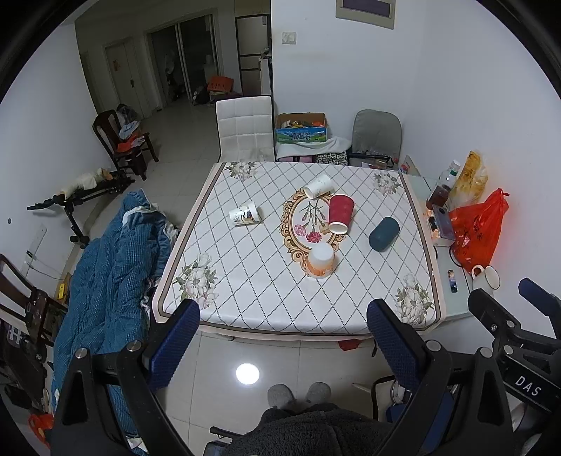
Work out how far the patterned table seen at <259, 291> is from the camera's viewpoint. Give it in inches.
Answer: 22.5 in
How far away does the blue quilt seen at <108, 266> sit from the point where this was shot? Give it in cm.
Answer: 93.4 cm
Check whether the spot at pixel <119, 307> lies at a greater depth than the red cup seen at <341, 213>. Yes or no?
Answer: yes
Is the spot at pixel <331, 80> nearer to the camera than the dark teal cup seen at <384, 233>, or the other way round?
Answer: the dark teal cup seen at <384, 233>
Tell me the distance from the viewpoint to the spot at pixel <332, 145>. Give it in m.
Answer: 1.334 m
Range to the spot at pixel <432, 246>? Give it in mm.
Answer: 638 mm
